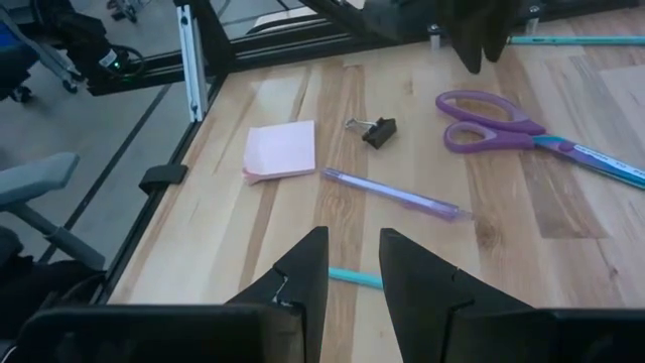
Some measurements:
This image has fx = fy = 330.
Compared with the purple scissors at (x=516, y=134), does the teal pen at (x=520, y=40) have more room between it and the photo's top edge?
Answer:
no
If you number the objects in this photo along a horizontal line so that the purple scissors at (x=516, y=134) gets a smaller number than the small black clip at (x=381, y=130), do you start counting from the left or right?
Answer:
right
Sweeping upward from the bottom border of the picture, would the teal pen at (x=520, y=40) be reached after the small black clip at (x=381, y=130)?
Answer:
yes
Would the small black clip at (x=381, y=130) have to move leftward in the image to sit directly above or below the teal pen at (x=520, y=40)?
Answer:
no
